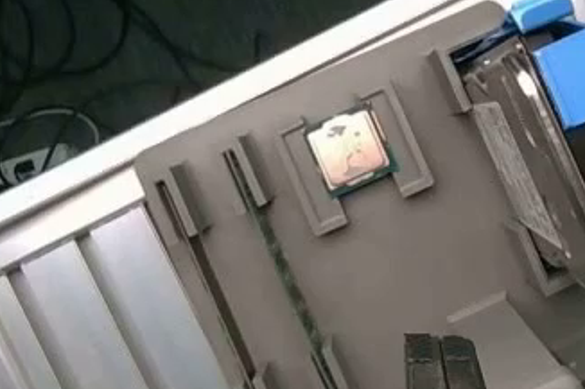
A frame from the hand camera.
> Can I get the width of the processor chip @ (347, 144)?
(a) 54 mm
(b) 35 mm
(b)
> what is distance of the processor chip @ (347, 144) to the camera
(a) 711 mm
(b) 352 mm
(b)
